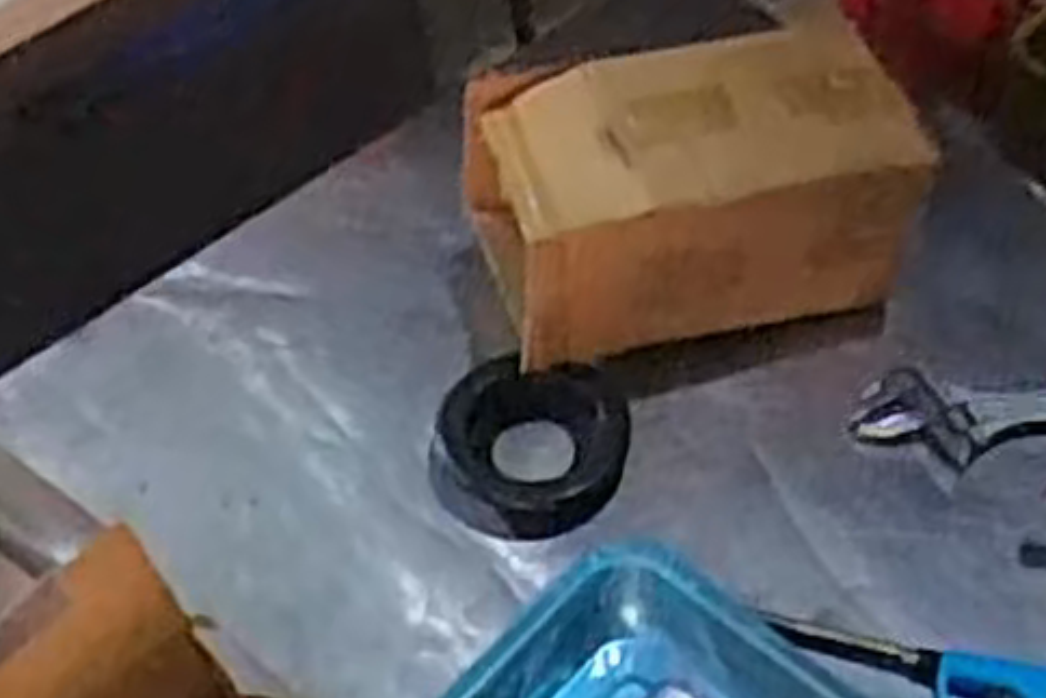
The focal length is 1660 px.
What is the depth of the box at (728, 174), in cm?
98.5
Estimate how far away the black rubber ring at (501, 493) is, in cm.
95.4
